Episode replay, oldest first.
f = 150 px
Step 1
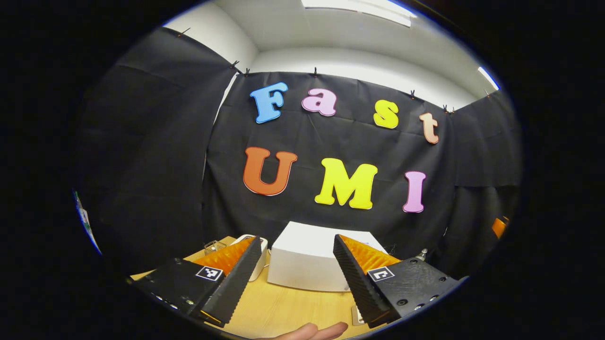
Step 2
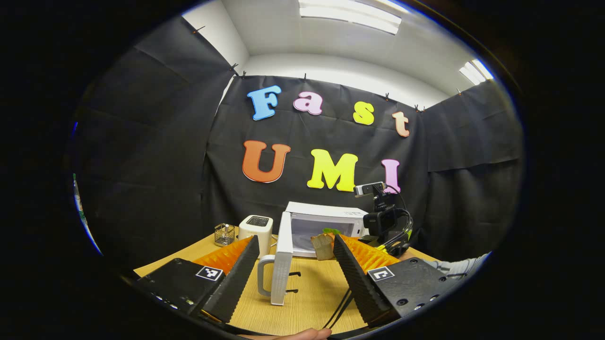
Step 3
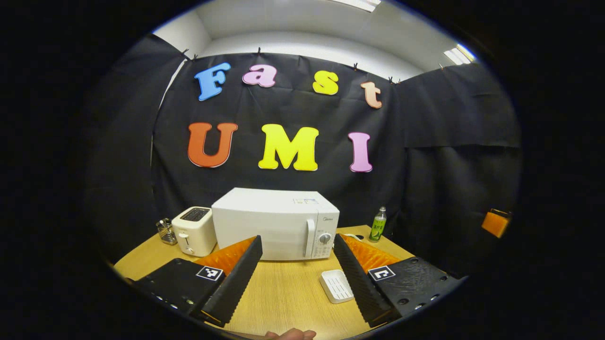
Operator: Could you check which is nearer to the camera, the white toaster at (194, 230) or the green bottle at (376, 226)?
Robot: The white toaster
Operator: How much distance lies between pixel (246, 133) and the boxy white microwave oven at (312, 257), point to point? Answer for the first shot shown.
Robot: 83.2 centimeters
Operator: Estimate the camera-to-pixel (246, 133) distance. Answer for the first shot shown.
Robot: 86.7 centimeters
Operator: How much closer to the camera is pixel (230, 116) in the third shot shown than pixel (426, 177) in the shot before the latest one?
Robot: 19.0 centimeters
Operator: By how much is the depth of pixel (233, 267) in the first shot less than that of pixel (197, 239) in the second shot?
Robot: 69.3 centimeters
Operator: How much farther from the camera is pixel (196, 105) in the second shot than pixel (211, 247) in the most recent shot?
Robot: 25.6 centimeters
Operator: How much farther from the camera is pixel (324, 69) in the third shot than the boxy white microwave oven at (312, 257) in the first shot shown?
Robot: 47.3 centimeters
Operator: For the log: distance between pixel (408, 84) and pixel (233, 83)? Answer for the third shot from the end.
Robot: 144.7 centimeters
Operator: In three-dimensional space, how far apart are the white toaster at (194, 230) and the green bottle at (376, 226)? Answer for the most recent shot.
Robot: 71.4 centimeters
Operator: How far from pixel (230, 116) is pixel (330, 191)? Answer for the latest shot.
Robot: 76.1 centimeters
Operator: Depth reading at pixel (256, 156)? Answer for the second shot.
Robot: 93.5 centimeters
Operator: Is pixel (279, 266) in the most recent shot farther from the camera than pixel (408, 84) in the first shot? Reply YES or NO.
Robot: NO
